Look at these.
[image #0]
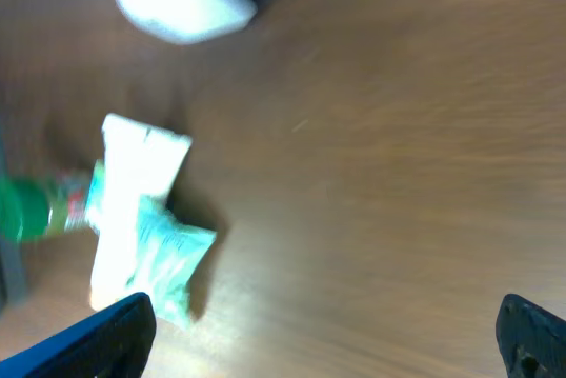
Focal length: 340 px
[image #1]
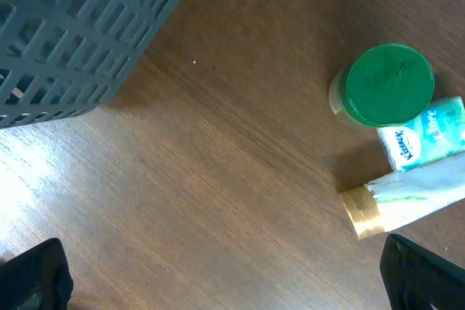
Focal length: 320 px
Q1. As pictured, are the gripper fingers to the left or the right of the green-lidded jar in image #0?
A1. right

